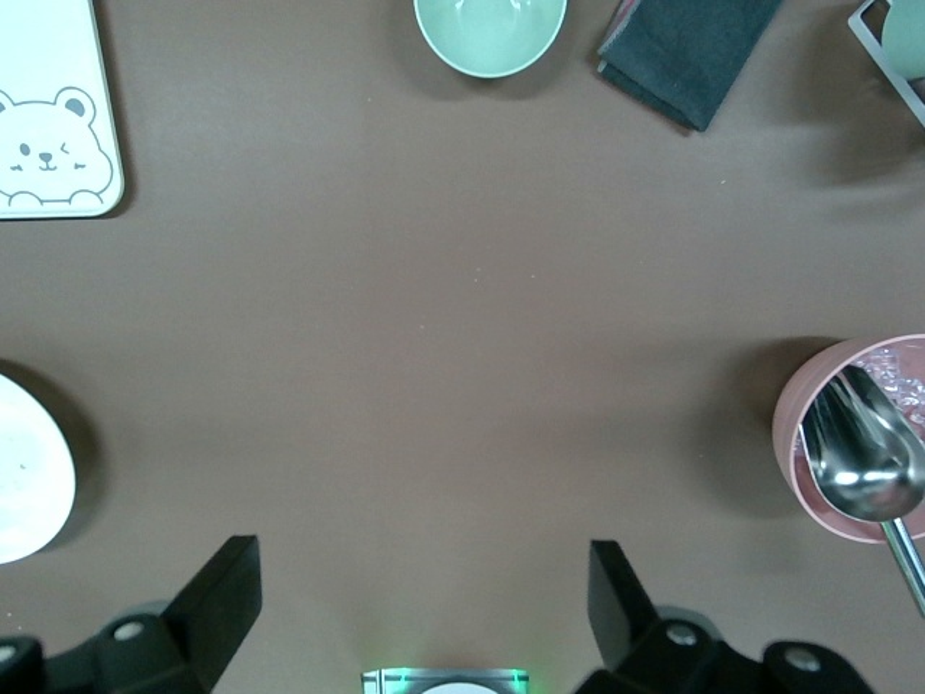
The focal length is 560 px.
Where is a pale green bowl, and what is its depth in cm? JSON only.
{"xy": [483, 36], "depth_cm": 47.6}
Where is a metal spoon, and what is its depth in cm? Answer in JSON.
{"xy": [865, 454], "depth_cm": 50.9}
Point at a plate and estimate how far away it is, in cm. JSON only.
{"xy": [36, 463], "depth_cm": 57.5}
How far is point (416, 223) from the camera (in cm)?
52.6
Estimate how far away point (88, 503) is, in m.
0.60
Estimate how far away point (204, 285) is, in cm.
54.0
